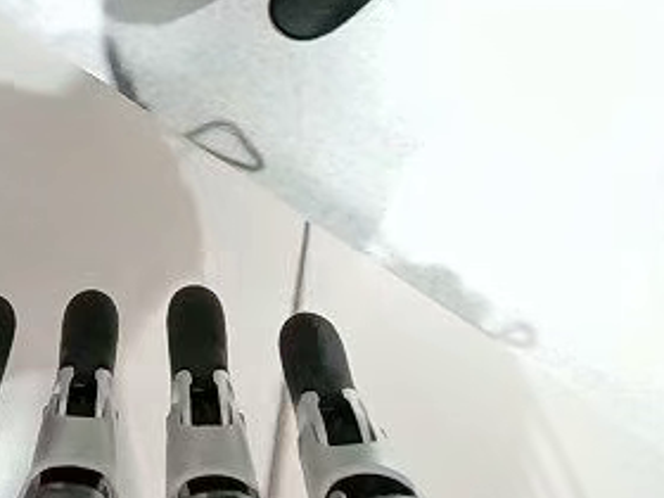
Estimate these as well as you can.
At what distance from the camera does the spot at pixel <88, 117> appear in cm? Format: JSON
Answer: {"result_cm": 43.1}
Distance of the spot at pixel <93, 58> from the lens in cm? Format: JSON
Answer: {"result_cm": 58.6}
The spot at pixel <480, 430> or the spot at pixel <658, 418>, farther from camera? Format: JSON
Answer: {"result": "spot at pixel <658, 418>"}
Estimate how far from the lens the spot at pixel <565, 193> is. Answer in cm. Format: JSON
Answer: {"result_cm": 62.1}
